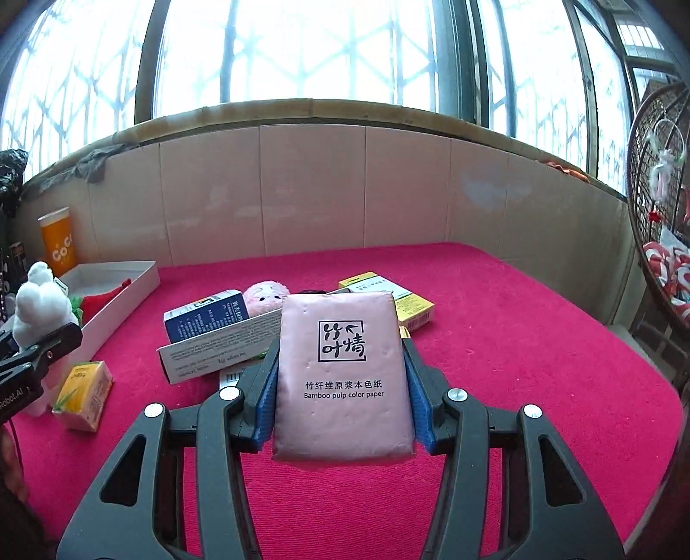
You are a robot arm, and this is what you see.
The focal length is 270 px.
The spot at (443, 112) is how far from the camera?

0.64 meters

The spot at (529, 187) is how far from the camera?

0.57 meters

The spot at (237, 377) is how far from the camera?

0.18 meters

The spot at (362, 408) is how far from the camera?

0.08 meters

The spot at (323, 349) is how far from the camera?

0.10 meters

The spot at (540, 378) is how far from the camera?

0.19 meters

